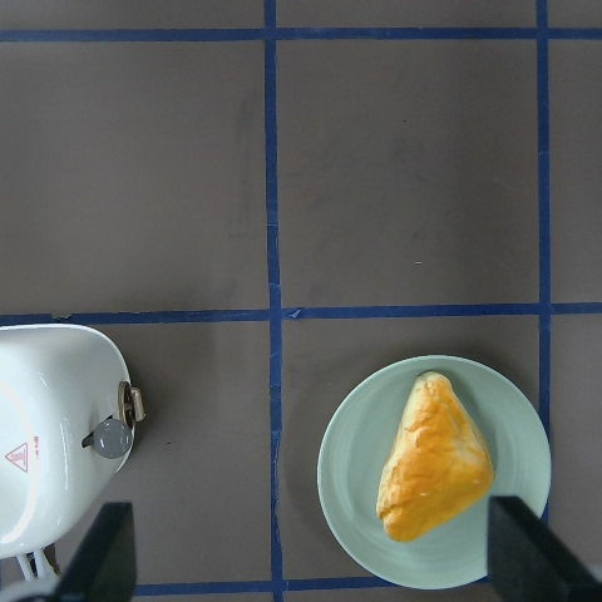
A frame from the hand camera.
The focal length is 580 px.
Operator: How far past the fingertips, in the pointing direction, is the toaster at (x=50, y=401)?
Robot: 18.2 cm.
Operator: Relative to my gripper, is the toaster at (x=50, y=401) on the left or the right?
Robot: Left.
